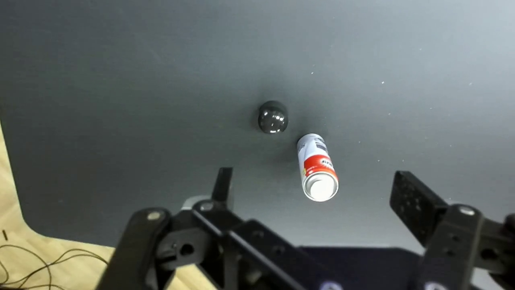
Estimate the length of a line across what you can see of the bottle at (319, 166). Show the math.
Real size ≈ 4.9 cm
Endpoints: (300, 169), (332, 165)
Size in pixels = √((332 − 300)² + (169 − 165)²) = 32 px
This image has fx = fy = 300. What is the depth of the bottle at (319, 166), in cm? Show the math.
Depth = focal length × real size ÷ size in pixels = 300 × 4.9 ÷ 32 = 45.9 cm
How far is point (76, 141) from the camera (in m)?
0.584
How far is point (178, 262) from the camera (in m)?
0.113
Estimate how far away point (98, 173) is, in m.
0.614
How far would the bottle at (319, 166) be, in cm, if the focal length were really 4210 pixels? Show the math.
Depth = focal length × real size ÷ size in pixels = 4210 × 4.9 ÷ 32 = 644.7 cm
